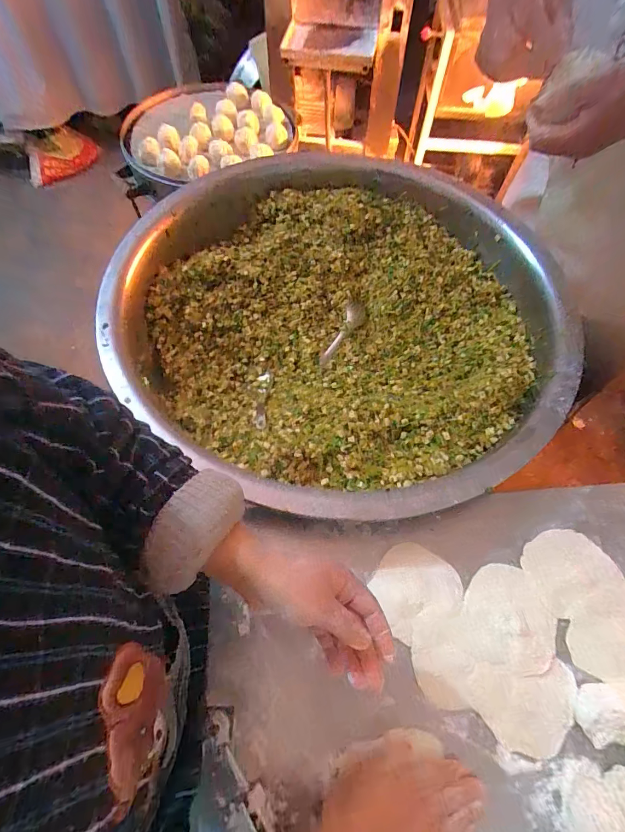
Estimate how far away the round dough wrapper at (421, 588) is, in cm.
45.7
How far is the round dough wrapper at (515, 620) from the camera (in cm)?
44.1
